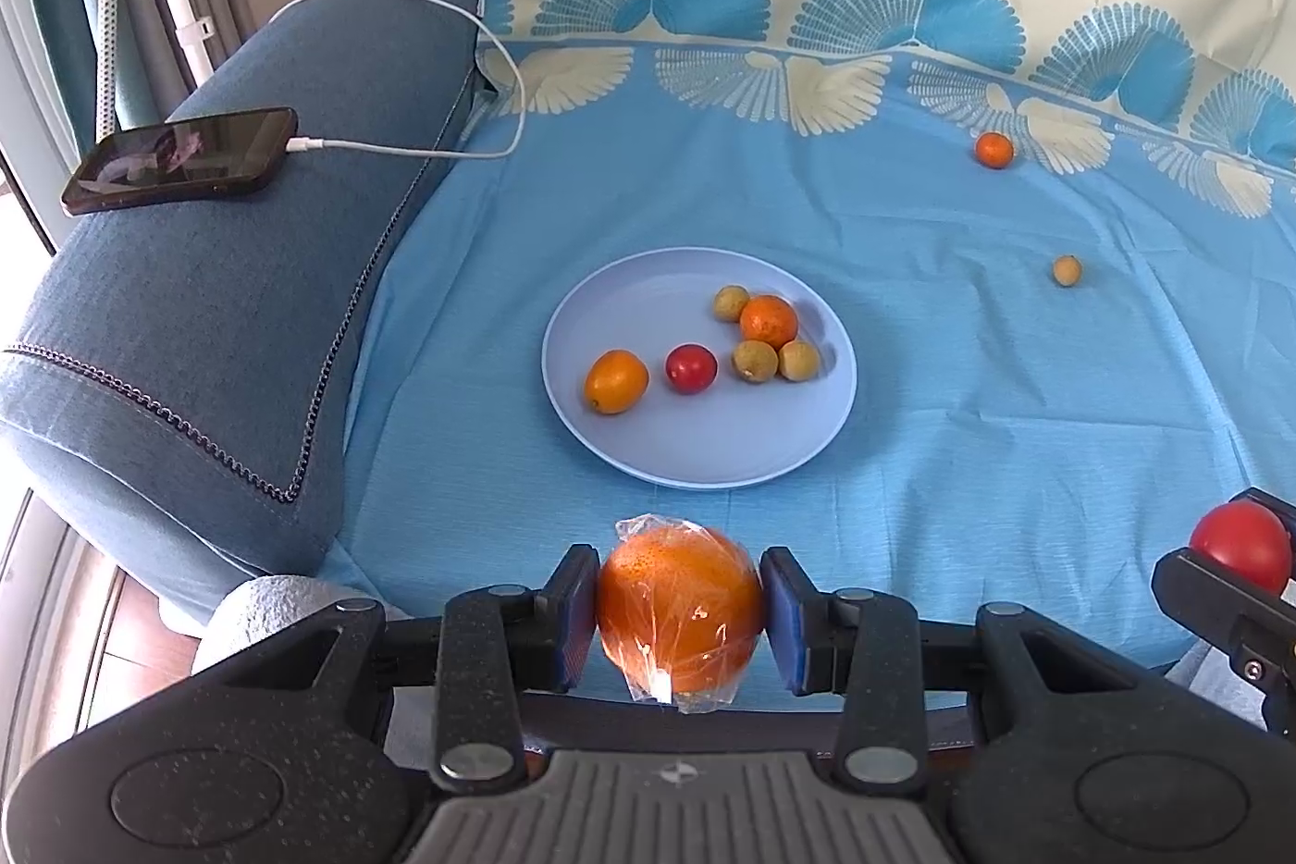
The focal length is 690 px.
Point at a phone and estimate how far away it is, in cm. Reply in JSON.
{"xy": [181, 159], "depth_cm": 31.6}
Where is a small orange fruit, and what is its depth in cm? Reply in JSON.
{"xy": [993, 150], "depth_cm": 60.7}
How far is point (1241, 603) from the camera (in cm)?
11.1
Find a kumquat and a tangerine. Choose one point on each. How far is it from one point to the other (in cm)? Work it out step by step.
Kumquat: pixel (616, 381), depth ≈ 40.9 cm
Tangerine: pixel (769, 321), depth ≈ 44.7 cm
Offset across the image ≈ 10.4 cm
Depth offset = 44.7 - 40.9 = 3.8 cm
Distance = √(offset across the image² + depth offset²) = √(10.4² + 3.8²) = 11.1 cm
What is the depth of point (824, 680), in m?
0.100
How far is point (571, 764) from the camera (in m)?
0.061
